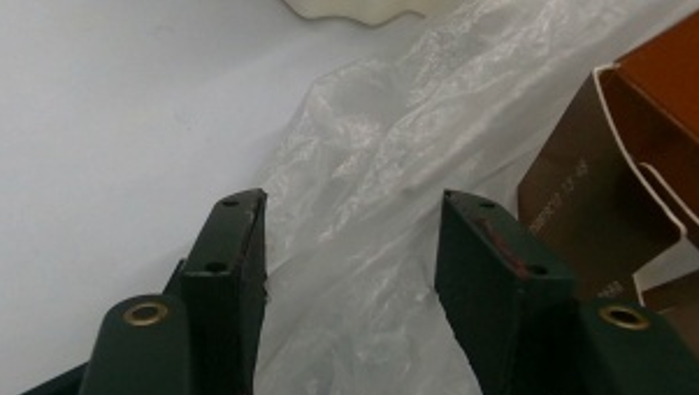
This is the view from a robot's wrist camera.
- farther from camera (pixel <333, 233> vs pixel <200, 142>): pixel <200, 142>
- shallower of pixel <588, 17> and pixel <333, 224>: pixel <333, 224>
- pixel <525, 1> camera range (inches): 5.9
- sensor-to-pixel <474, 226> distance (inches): 3.2
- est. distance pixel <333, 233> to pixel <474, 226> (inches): 1.4
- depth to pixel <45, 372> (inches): 4.4
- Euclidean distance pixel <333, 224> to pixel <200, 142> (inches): 2.1
